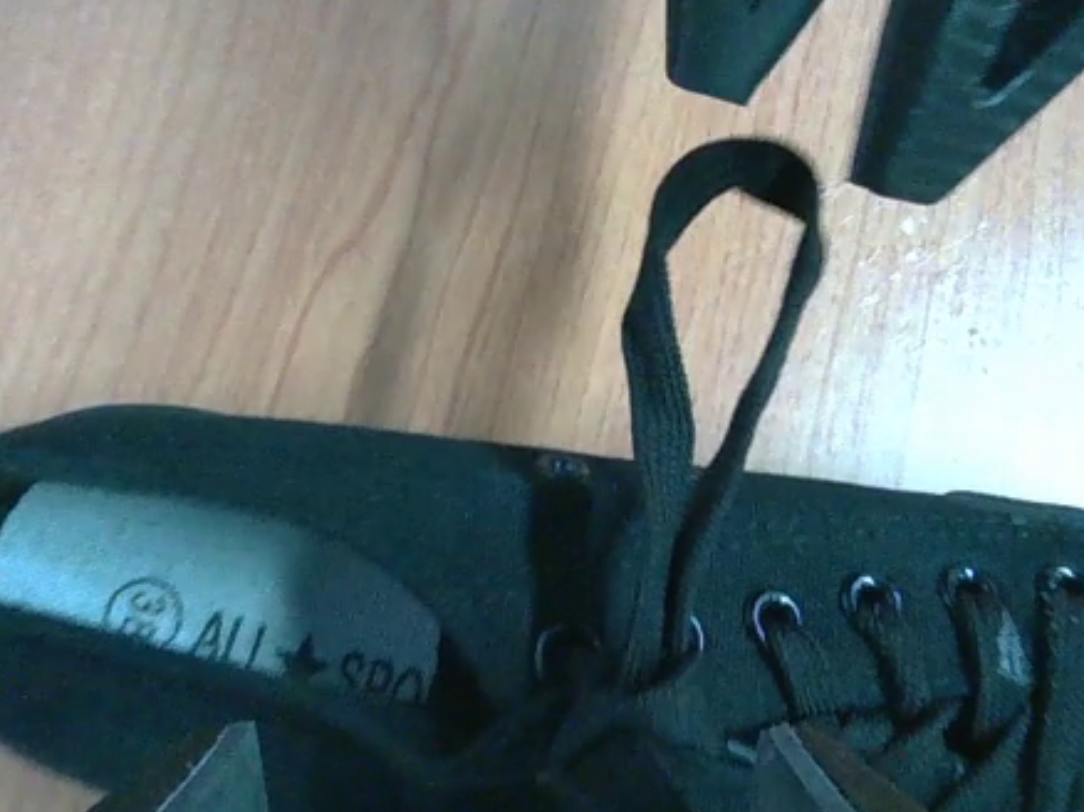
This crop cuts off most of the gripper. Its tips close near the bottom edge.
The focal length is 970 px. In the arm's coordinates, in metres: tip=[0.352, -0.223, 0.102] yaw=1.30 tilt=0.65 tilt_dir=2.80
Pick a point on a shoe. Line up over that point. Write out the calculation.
Shoe: at (508, 662)
Spot straight below the gripper: (496, 751)
Gap right in the picture ≈ 0.002 m
Gap up in the picture ≈ 0.012 m
Picture right, in the arm's axes = (cos(yaw), sin(yaw)) = (cos(1.30), sin(1.30)) = (0.267, 0.964)
Picture up, in the arm's axes = (-sin(yaw), cos(yaw)) = (-0.964, 0.267)
Move = gap right × picture right + gap up × picture up = 0.002 × (0.267, 0.964) + 0.012 × (-0.964, 0.267) = (-0.011, 0.005) m
New position = tip + move = (0.352, -0.223) + (-0.011, 0.005) = (0.341, -0.218) m
Distance to move = √((-0.011)² + 0.005²) = 0.012 m
Already lined up (within 0.02 m)? 0.012 < 0.02, so yes
